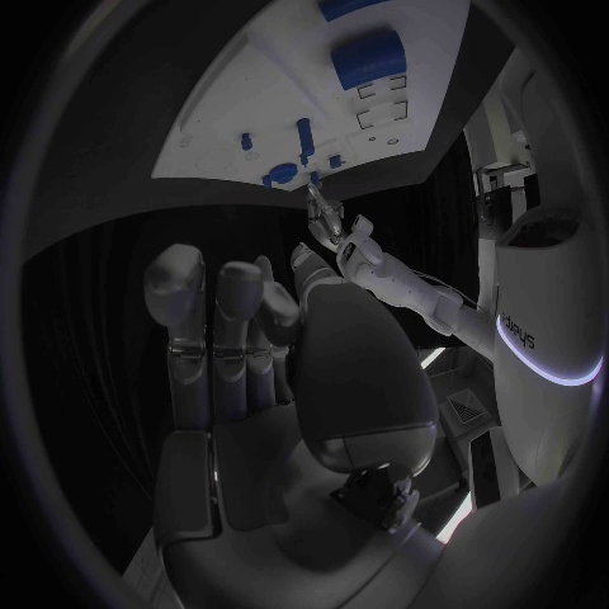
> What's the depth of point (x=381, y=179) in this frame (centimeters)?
51.7 cm from the camera.
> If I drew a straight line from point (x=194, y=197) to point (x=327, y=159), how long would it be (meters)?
Around 0.302 m.
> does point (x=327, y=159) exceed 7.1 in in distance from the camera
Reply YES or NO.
YES
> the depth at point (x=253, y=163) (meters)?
Looks like 0.263 m.
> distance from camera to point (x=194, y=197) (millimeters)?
Approximately 317 mm.
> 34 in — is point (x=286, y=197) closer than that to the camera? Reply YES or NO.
YES
